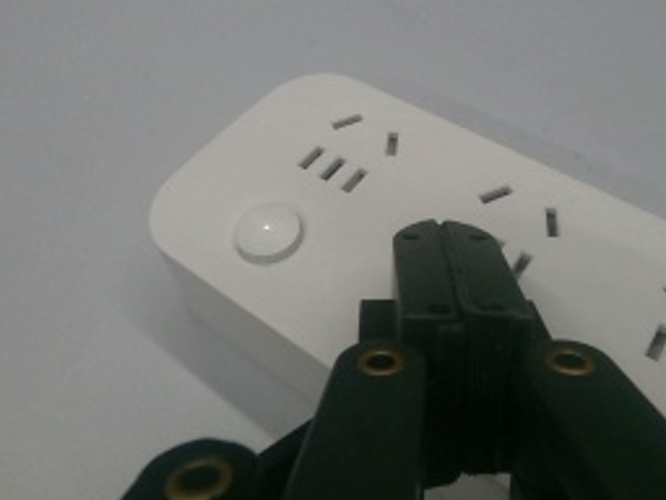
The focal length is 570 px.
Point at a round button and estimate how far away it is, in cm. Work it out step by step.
Location: (269, 233)
Edge pixels: (235, 234), (303, 234)
Span in pixels = 303 - 235 = 68 px
Real span: about 1.5 cm
Distance from the camera = focal length * real span / span in pixels = 570 * 1.5 / 68 = 12.6 cm
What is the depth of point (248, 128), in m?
0.143
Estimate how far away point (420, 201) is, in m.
0.127
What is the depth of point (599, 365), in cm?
7.0
